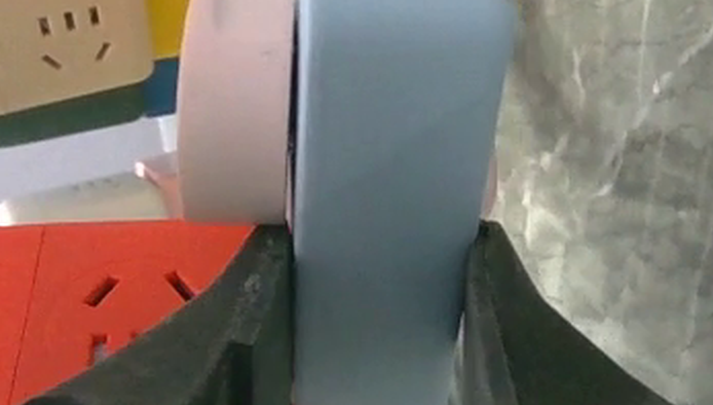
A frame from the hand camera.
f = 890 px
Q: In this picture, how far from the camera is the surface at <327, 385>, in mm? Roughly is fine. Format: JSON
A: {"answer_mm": 145}
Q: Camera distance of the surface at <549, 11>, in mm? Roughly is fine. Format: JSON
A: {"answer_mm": 227}
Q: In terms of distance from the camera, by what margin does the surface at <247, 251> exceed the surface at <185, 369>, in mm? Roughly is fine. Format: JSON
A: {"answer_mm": 39}
